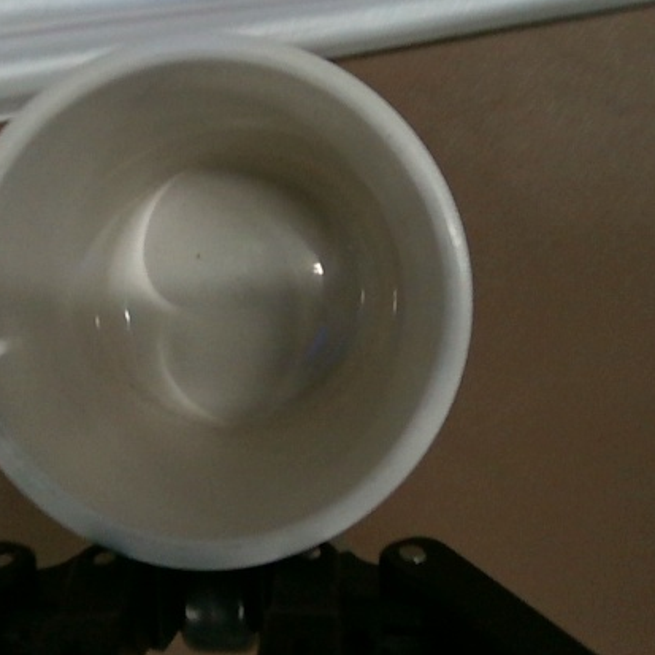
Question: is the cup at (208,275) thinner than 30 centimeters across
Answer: Yes.

